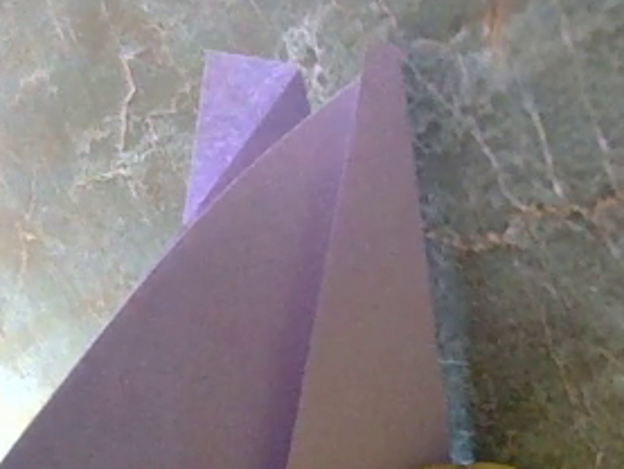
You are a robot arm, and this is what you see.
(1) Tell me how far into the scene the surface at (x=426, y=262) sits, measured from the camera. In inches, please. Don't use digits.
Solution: three inches
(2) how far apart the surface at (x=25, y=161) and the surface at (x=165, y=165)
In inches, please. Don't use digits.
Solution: three inches
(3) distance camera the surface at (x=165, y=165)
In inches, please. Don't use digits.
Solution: five inches
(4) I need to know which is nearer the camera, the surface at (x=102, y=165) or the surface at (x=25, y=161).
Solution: the surface at (x=102, y=165)
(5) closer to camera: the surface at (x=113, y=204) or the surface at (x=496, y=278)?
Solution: the surface at (x=496, y=278)
